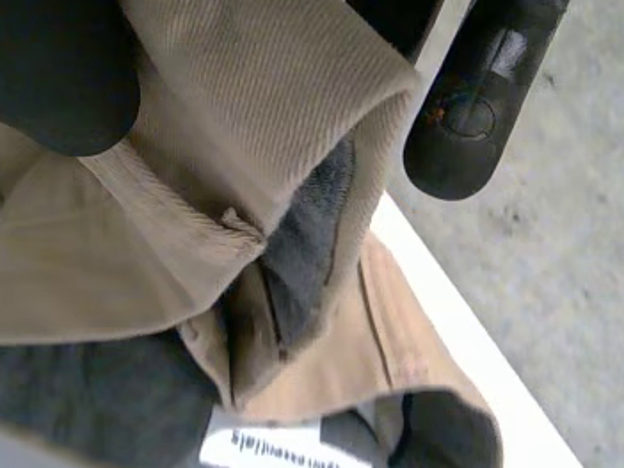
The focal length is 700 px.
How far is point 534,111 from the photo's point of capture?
59.9 cm

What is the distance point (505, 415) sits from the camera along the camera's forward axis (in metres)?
0.537

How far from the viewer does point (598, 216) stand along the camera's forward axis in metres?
0.587

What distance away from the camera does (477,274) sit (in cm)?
63.1

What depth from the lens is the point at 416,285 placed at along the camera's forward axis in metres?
0.562

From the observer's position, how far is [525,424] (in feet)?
1.833

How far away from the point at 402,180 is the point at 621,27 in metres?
0.215

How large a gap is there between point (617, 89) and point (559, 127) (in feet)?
0.168

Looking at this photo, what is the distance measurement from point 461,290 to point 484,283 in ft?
0.069

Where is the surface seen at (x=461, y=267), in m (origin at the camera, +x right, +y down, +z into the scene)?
(0.129, 0.029, 0.635)

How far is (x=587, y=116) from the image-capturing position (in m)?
0.583

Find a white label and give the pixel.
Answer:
(288, 461)

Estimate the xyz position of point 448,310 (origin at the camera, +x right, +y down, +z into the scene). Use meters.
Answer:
(0.109, 0.061, 0.587)

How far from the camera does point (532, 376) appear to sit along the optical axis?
61.9 cm
